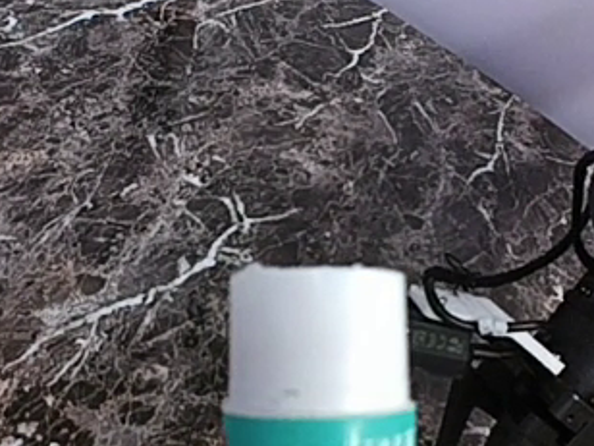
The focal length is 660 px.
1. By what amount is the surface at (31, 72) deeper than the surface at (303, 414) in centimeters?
It's 40.3 centimeters farther away.
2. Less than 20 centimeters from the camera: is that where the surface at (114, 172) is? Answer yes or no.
No.
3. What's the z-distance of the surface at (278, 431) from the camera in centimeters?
It's about 6.9 centimeters away.
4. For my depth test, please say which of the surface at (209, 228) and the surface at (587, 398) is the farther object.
The surface at (209, 228) is farther.
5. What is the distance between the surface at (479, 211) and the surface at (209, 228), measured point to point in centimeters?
approx 23.5 centimeters
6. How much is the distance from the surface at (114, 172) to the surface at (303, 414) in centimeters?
Looks like 38.9 centimeters.
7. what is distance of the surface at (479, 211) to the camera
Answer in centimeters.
Depth: 53.8 centimeters.
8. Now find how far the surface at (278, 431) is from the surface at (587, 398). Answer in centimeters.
Approximately 26.2 centimeters.
